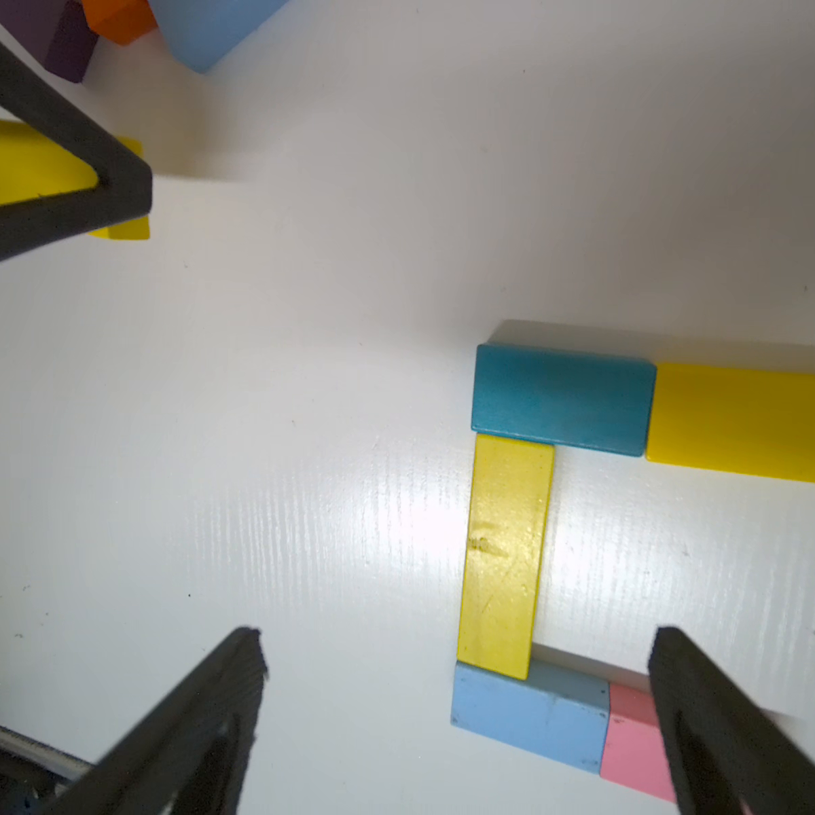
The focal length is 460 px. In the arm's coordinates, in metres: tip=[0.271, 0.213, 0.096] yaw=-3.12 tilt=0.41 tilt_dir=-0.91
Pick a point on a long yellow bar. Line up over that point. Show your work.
Long yellow bar: at (506, 557)
Spot straight below the gripper: (503, 520)
Offset right in the picture ≈ 0.001 m
Offset up in the picture ≈ -0.014 m
Picture right, in the arm's axes = (cos(yaw), sin(yaw)) = (cos(-3.12), sin(-3.12)) = (-1.000, -0.022)
Picture up, in the arm's axes = (-sin(yaw), cos(yaw)) = (0.022, -1.000)
Move = offset right · picture right + offset up · picture up = 0.001 · (-1.000, -0.022) + (-0.014) · (0.022, -1.000) = (-0.001, 0.014) m
Target = tip + move = (0.271, 0.213) + (-0.001, 0.014) = (0.270, 0.227) m
Length of the move = √((-0.001)² + 0.014²) = 0.014 m
Lined up already (within 0.02 m)? 0.014 < 0.02, so yes
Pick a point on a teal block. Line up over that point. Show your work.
Teal block: at (562, 398)
Spot straight below the gripper: (503, 520)
Offset right in the picture ≈ 0.020 m
Offset up in the picture ≈ 0.044 m
Picture right, in the arm's axes = (cos(yaw), sin(yaw)) = (cos(-3.12), sin(-3.12)) = (-1.000, -0.022)
Picture up, in the arm's axes = (-sin(yaw), cos(yaw)) = (0.022, -1.000)
Move = offset right · picture right + offset up · picture up = 0.020 · (-1.000, -0.022) + 0.044 · (0.022, -1.000) = (-0.019, -0.044) m
Target = tip + move = (0.271, 0.213) + (-0.019, -0.044) = (0.252, 0.169) m
Length of the move = √((-0.019)² + (-0.044)²) = 0.048 m
Lined up already (within 0.02 m)? 0.048 ≥ 0.02, so no
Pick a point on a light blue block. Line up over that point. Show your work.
Light blue block: at (534, 714)
Spot straight below the gripper: (503, 520)
Offset right in the picture ≈ 0.013 m
Offset up in the picture ≈ -0.072 m
Picture right, in the arm's axes = (cos(yaw), sin(yaw)) = (cos(-3.12), sin(-3.12)) = (-1.000, -0.022)
Picture up, in the arm's axes = (-sin(yaw), cos(yaw)) = (0.022, -1.000)
Move = offset right · picture right + offset up · picture up = 0.013 · (-1.000, -0.022) + (-0.072) · (0.022, -1.000) = (-0.015, 0.072) m
Target = tip + move = (0.271, 0.213) + (-0.015, 0.072) = (0.256, 0.285) m
Length of the move = √((-0.015)² + 0.072²) = 0.074 m
Lined up already (within 0.02 m)? 0.074 ≥ 0.02, so no
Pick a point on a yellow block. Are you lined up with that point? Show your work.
Yellow block: at (761, 423)
Spot straight below the gripper: (503, 520)
Offset right in the picture ≈ 0.079 m
Offset up in the picture ≈ 0.038 m
Picture right, in the arm's axes = (cos(yaw), sin(yaw)) = (cos(-3.12), sin(-3.12)) = (-1.000, -0.022)
Picture up, in the arm's axes = (-sin(yaw), cos(yaw)) = (0.022, -1.000)
Move = offset right · picture right + offset up · picture up = 0.079 · (-1.000, -0.022) + 0.038 · (0.022, -1.000) = (-0.078, -0.040) m
Target = tip + move = (0.271, 0.213) + (-0.078, -0.040) = (0.193, 0.173) m
Length of the move = √((-0.078)² + (-0.040)²) = 0.088 m
Lined up (within 0.02 m)? 0.088 ≥ 0.02, so no
